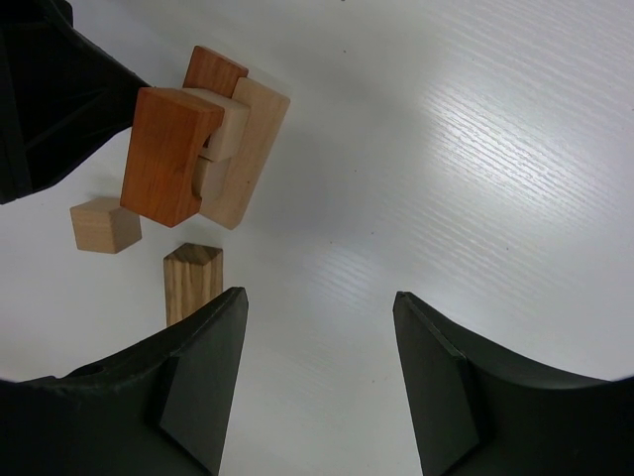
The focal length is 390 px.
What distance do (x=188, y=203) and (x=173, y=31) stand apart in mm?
112

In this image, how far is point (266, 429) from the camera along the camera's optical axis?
32.7cm

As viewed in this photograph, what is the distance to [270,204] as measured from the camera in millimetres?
257

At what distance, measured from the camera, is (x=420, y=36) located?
8.22 inches

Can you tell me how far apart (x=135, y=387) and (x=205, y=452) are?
4.6cm

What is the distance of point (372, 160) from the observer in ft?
0.773

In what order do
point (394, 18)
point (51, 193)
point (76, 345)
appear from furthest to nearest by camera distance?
1. point (76, 345)
2. point (51, 193)
3. point (394, 18)

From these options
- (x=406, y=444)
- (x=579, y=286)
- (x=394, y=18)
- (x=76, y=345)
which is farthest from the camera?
(x=76, y=345)

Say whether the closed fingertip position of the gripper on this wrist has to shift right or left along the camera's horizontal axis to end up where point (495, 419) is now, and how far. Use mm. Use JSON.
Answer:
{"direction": "right", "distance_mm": 30}

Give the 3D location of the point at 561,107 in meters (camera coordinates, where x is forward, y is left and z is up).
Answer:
(0.209, -0.128, 0.073)

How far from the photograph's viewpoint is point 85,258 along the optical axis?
299mm

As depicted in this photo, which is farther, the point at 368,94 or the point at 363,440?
the point at 363,440

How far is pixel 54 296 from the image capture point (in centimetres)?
31.7

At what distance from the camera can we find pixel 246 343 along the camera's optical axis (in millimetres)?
300

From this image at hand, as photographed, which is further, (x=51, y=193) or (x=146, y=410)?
(x=51, y=193)

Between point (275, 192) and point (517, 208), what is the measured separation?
5.85 inches

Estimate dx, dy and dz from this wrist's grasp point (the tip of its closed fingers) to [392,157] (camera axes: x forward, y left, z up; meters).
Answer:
(0.084, -0.044, 0.073)

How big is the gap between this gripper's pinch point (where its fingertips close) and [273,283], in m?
0.132

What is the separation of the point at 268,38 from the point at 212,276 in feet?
0.500

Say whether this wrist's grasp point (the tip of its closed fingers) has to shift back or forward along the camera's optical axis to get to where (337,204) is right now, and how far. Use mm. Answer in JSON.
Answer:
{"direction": "forward", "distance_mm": 100}

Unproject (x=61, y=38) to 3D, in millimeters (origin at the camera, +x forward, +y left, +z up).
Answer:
(128, 87, 68)

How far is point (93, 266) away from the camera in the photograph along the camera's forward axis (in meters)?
0.300

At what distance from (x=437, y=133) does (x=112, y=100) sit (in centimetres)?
16.7

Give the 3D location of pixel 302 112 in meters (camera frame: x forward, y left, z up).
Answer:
(0.233, 0.013, 0.078)

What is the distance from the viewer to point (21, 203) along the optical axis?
11.50 inches

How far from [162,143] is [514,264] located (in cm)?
21.2
